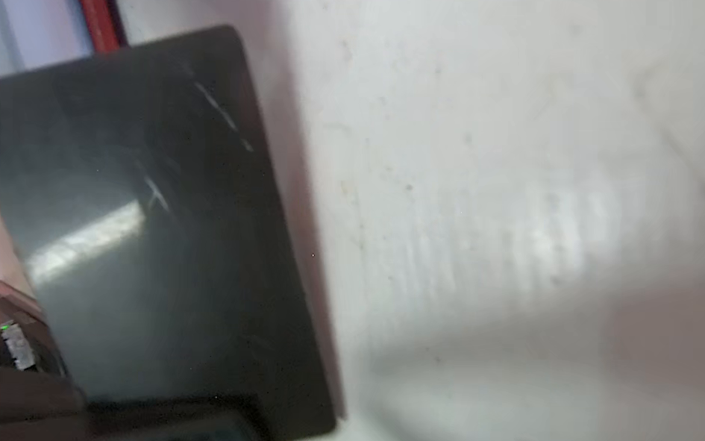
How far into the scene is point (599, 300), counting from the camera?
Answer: 66 millimetres
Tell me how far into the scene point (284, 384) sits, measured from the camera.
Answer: 112 millimetres
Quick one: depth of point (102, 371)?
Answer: 110 millimetres
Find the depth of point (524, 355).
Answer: 77 millimetres
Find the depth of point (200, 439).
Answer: 109 millimetres
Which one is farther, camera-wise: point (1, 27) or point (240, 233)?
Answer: point (1, 27)
